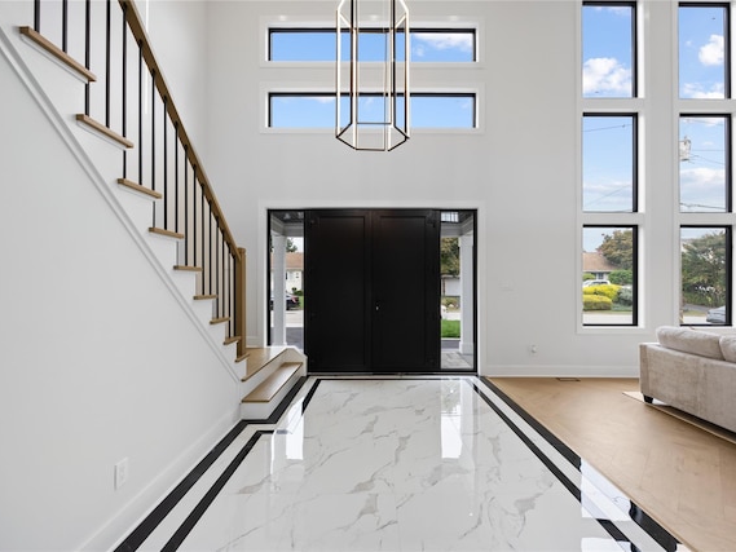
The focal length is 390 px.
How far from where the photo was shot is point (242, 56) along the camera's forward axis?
17.9ft

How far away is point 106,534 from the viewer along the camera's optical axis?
1.84 meters

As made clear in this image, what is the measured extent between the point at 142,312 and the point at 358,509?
5.22ft

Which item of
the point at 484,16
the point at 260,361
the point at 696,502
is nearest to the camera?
the point at 696,502

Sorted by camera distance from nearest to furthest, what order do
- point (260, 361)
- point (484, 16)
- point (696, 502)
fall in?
point (696, 502)
point (260, 361)
point (484, 16)

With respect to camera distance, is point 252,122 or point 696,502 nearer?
point 696,502

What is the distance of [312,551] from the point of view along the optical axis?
71.6 inches

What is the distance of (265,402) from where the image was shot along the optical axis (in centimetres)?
360

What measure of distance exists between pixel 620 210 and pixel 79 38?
6.43 m

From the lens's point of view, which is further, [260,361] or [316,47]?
[316,47]

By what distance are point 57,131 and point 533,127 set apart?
538 centimetres

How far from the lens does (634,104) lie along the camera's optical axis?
5.41 metres

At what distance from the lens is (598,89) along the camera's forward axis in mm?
5532

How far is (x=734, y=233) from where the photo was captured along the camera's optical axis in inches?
214

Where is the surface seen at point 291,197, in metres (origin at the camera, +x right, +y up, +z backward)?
(-1.05, 1.09, -5.45)

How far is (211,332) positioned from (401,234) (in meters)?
3.18

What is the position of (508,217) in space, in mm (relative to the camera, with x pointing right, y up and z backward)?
(1948, 804, -5396)

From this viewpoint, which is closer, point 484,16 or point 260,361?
point 260,361

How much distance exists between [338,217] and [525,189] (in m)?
2.62

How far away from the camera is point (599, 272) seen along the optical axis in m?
5.50

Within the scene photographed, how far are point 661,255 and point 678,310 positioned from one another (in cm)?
79

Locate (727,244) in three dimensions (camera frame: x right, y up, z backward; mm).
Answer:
(5089, 440, -5485)

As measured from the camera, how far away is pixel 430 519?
81.6 inches
